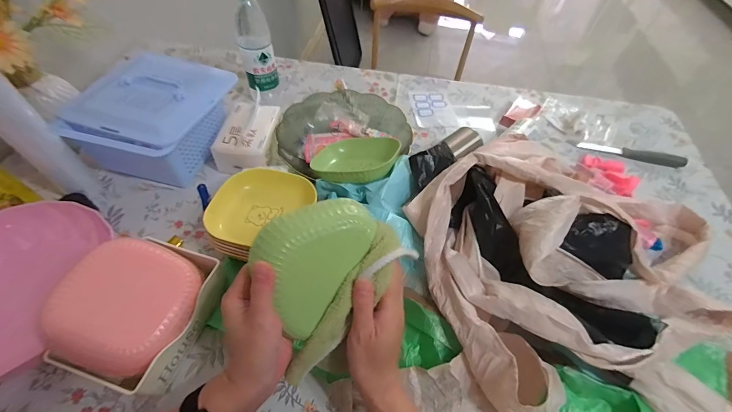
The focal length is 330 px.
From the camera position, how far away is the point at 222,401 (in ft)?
0.979

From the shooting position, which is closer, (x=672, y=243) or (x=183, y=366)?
(x=183, y=366)

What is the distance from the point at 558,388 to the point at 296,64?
79.6 cm

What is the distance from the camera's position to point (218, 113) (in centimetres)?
60.0

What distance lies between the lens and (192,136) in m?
0.536

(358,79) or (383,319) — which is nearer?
(383,319)

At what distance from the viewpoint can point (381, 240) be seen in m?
0.334

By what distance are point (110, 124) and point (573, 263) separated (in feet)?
2.283

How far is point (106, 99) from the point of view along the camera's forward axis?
1.688 feet

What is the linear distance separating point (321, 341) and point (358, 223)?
119 millimetres

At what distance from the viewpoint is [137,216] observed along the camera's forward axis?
532 millimetres

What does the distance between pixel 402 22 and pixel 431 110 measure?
2109 mm

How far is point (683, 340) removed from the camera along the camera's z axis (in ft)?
1.417

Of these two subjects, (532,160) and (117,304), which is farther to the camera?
(532,160)

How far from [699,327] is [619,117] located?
485 millimetres

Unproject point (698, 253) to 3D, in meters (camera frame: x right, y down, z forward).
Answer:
(0.506, 0.071, 0.496)

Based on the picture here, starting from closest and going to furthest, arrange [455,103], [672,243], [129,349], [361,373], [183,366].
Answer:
[361,373] → [129,349] → [183,366] → [672,243] → [455,103]

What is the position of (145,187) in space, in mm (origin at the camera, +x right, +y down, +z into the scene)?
(-379, -32, 562)

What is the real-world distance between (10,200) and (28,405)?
0.980ft

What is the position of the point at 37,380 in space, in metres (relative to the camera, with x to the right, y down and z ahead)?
(-0.391, 0.208, 0.389)

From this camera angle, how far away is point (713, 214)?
59.7 centimetres

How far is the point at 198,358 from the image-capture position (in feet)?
1.354

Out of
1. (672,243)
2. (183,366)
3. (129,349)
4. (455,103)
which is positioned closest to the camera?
(129,349)
